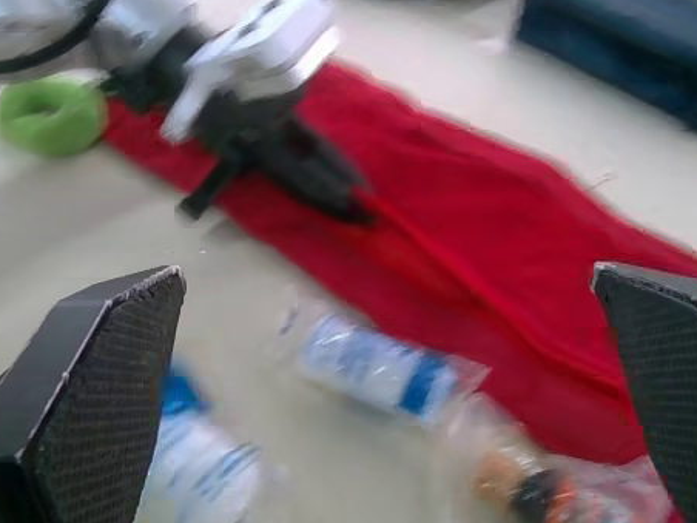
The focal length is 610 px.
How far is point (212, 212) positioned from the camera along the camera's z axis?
34.8cm

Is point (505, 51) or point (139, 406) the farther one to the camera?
point (505, 51)

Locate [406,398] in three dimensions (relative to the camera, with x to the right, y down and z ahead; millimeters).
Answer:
(24, 57, 254)

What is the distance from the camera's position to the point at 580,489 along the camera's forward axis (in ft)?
0.771

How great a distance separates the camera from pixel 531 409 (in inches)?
10.38

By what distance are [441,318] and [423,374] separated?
4.4cm

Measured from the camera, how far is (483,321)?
29.4cm

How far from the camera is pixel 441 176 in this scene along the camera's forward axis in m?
0.375

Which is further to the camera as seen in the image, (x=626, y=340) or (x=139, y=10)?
(x=139, y=10)

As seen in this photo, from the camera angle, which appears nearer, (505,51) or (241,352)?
(241,352)

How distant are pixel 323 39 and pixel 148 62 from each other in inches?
3.82

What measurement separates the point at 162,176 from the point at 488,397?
0.228 m

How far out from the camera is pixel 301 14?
266 millimetres

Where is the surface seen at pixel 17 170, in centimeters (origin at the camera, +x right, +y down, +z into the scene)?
(-20.1, -5.5, 35.5)

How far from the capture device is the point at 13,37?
0.916 feet

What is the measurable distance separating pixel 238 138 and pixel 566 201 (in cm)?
20.0

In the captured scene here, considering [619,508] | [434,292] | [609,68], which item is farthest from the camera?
[609,68]

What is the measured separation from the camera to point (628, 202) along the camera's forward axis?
0.406 m

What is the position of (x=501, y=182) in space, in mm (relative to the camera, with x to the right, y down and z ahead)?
(95, -49, 375)

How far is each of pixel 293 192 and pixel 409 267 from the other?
0.078m

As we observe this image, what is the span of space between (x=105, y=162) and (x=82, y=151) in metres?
0.020

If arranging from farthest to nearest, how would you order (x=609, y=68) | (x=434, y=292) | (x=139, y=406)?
(x=609, y=68), (x=434, y=292), (x=139, y=406)

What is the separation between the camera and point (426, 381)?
0.256 m
